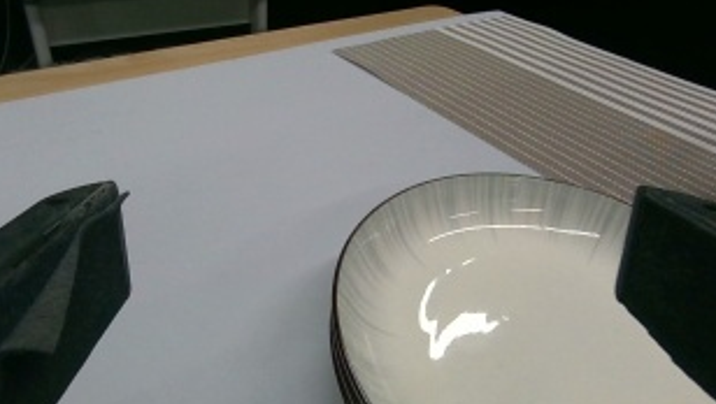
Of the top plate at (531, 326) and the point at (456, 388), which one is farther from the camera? top plate at (531, 326)
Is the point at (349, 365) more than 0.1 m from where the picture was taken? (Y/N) Y
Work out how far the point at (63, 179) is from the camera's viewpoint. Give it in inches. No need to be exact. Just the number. 12
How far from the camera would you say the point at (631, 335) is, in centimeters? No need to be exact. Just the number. 24
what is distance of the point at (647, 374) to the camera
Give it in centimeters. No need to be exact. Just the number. 23
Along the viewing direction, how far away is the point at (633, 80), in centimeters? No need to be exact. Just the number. 53
